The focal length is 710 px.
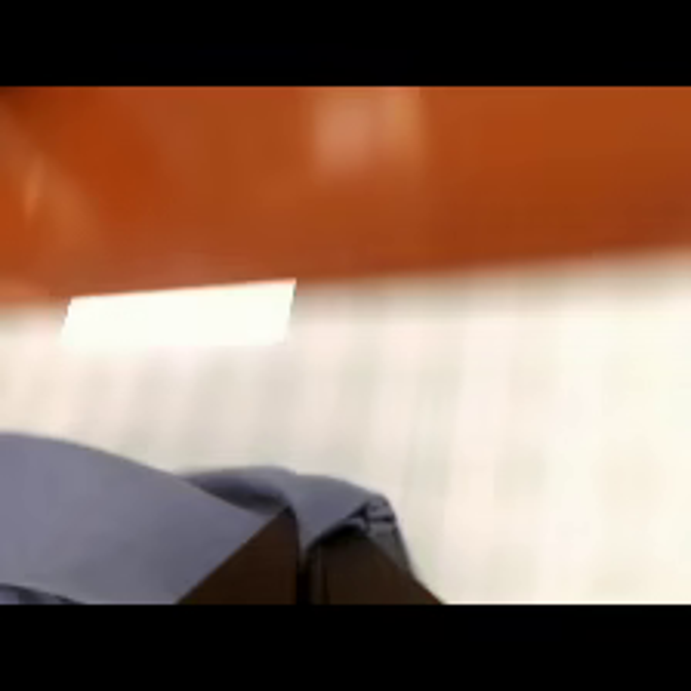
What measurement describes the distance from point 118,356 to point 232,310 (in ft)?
0.462

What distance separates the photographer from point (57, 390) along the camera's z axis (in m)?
0.796

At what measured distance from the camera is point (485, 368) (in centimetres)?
62.1

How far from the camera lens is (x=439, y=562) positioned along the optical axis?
57.9 centimetres

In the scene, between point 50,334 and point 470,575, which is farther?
point 50,334

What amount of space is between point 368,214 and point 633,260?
0.765ft

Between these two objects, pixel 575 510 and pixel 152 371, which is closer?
pixel 575 510

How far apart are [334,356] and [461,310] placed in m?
0.126

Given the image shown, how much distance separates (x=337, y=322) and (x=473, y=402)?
6.30 inches

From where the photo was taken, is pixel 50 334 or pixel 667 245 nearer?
pixel 667 245

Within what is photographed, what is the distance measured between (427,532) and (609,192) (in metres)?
0.317

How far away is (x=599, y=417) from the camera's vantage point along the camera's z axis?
0.570m

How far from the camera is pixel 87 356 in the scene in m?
0.800

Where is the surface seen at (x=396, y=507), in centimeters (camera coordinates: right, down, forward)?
(8.2, 10.6, 60.4)

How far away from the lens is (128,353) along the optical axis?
780 millimetres

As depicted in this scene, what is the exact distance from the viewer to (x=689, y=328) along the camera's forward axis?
572mm

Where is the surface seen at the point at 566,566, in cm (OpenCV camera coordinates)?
(20.4, 14.0, 54.3)

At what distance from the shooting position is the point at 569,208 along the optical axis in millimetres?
599

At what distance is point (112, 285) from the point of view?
0.800m

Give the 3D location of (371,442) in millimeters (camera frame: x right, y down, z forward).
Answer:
(65, 53, 638)

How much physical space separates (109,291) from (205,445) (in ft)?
0.783
